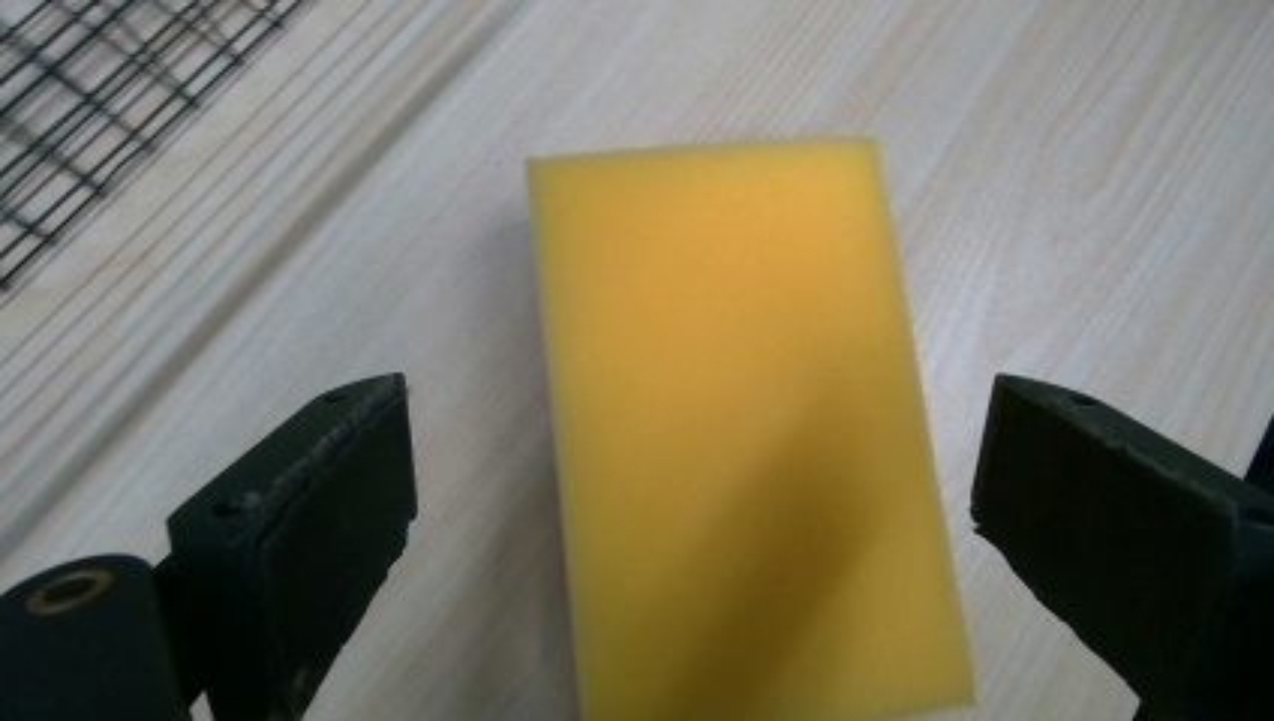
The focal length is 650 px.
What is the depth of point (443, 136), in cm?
15.1
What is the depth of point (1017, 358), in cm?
16.0
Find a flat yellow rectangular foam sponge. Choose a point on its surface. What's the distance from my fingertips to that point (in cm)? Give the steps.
Where the fingertips would meet: pixel (692, 404), depth: about 11.4 cm
Flat yellow rectangular foam sponge: pixel (743, 437), depth: about 11.7 cm
Ahead = object depth - fingertip depth = 11.7 - 11.4 = 0.3 cm
Right of the fingertips: about 0.9 cm
Down from the fingertips: about 0.6 cm
Distance = sqrt(ahead^2 + right^2 + down^2) = sqrt(0.3^2 + 0.9^2 + 0.6^2) = 1.1 cm
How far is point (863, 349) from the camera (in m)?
0.122
